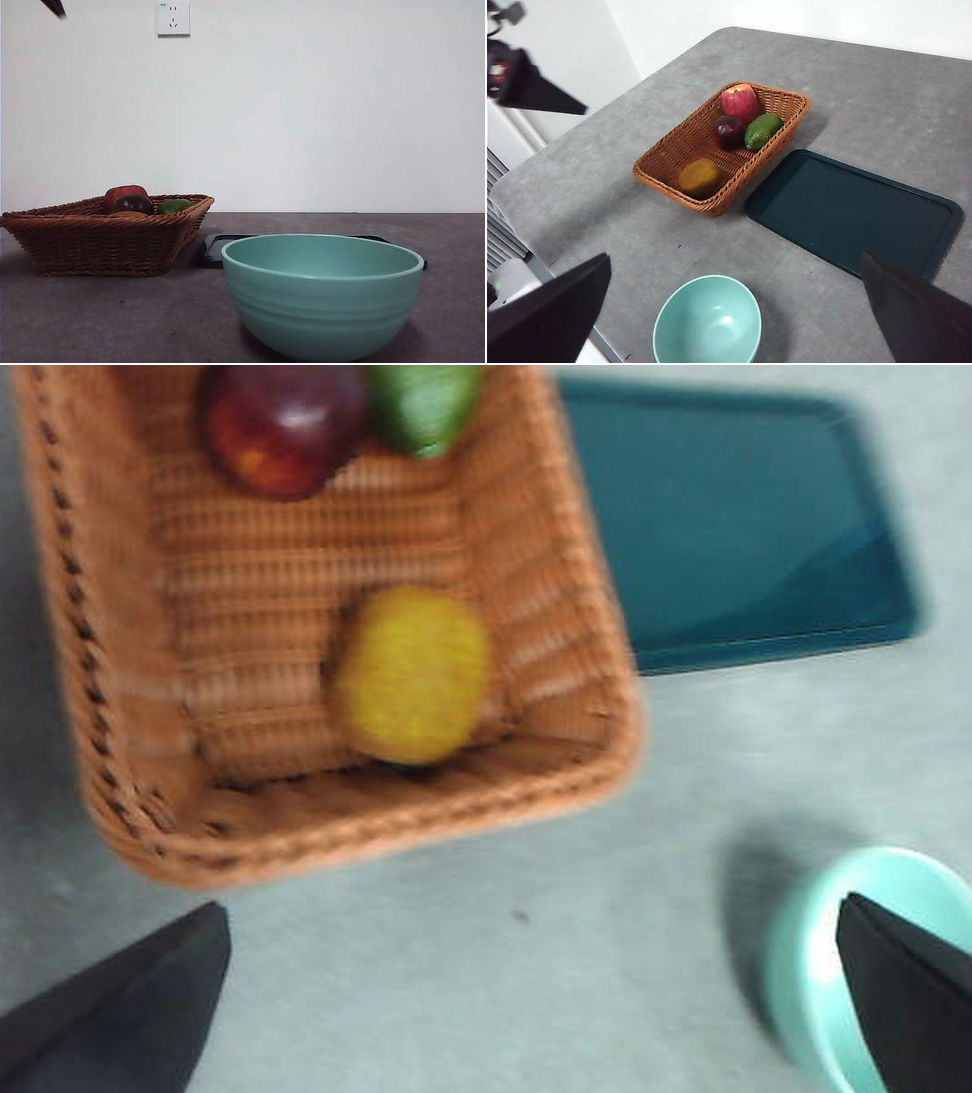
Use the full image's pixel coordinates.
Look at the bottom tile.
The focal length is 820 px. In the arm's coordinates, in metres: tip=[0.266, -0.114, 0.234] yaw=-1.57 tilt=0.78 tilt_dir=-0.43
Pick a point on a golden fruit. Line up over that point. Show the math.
Golden fruit: at (412, 671)
Where the gripper would land: (321, 975)
Offset right in the picture ≈ 0.015 m
Offset up in the picture ≈ 0.104 m
Picture right, in the arm's axes = (cos(yaw), sin(yaw)) = (cos(-1.57), sin(-1.57)) = (0.001, -1.000)
Picture up, in the arm's axes = (-sin(yaw), cos(yaw)) = (1.000, 0.001)
Move = offset right × picture right + offset up × picture up = 0.015 × (0.001, -1.000) + 0.104 × (1.000, 0.001) = (0.104, -0.015) m
Goal = tip + move = (0.266, -0.114) + (0.104, -0.015) = (0.370, -0.129) m
Length of the move = √(0.104² + (-0.015)²) = 0.105 m
Lined up before the move (within 0.02 m)? 0.105 ≥ 0.02, so no
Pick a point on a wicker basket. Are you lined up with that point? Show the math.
Wicker basket: at (600, 675)
Where the gripper would land: (321, 975)
Offset right in the picture ≈ 0.091 m
Offset up in the picture ≈ 0.114 m
Picture right, in the arm's axes = (cos(yaw), sin(yaw)) = (cos(-1.57), sin(-1.57)) = (0.001, -1.000)
Picture up, in the arm's axes = (-sin(yaw), cos(yaw)) = (1.000, 0.001)
Move = offset right × picture right + offset up × picture up = 0.091 × (0.001, -1.000) + 0.114 × (1.000, 0.001) = (0.114, -0.091) m
Goal = tip + move = (0.266, -0.114) + (0.114, -0.091) = (0.380, -0.205) m
Length of the move = √(0.114² + (-0.091)²) = 0.146 m
Lined up (within 0.02 m)? 0.146 ≥ 0.02, so no
